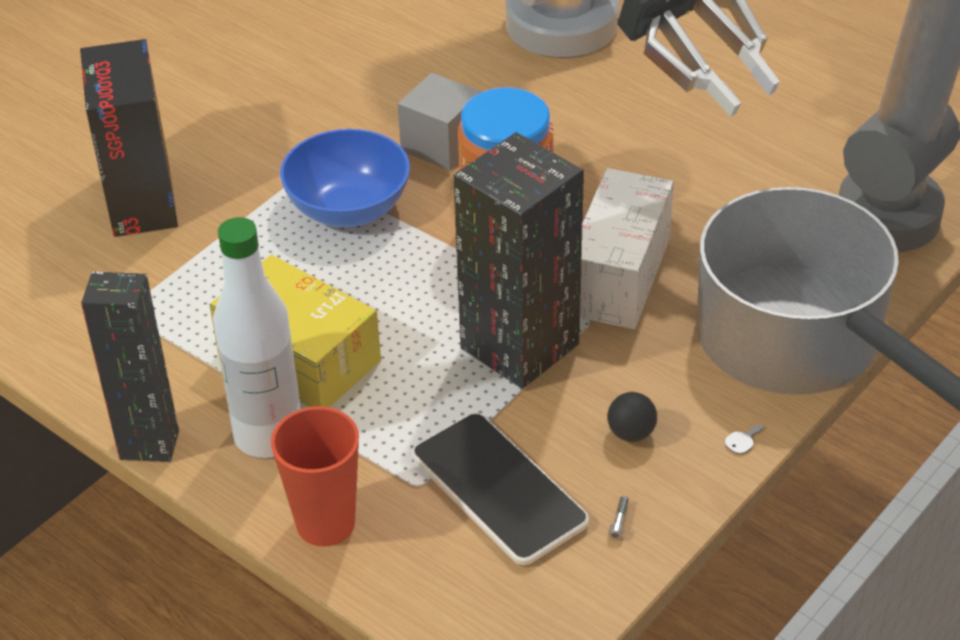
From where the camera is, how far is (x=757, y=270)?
5.432 ft

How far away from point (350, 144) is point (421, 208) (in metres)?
0.097

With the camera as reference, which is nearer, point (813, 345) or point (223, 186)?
point (813, 345)

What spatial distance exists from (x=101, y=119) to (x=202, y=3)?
0.418 meters

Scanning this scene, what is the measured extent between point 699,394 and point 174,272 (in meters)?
0.507

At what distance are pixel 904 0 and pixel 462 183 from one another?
755 mm

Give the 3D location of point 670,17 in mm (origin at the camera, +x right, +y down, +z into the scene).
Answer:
(170, -270, 1585)

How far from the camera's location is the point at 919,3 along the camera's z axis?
150.8 centimetres

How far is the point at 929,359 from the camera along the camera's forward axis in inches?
55.90

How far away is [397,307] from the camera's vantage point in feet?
5.354

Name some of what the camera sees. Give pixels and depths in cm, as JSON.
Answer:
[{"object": "ball", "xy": [632, 416], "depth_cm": 148.2}, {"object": "bowl", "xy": [345, 176], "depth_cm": 175.7}]

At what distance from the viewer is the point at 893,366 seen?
9.036 feet

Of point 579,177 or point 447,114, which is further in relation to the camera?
point 447,114

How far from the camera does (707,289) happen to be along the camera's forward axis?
153.5 centimetres

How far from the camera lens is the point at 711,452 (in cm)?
150.1

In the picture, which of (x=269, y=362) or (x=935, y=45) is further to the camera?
(x=935, y=45)

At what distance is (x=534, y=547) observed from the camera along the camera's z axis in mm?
1419

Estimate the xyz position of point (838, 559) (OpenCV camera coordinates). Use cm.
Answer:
(50.3, 33.6, 248.8)
